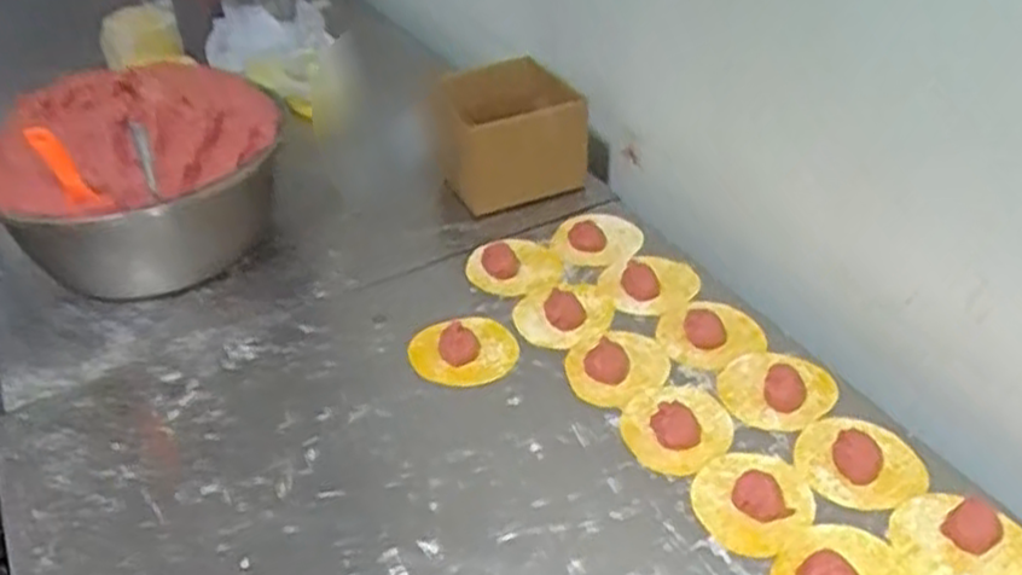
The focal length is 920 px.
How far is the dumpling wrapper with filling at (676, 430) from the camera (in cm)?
69.1
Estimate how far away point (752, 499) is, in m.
0.630
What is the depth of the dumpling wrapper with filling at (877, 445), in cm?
65.5
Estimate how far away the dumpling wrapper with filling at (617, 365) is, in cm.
74.5
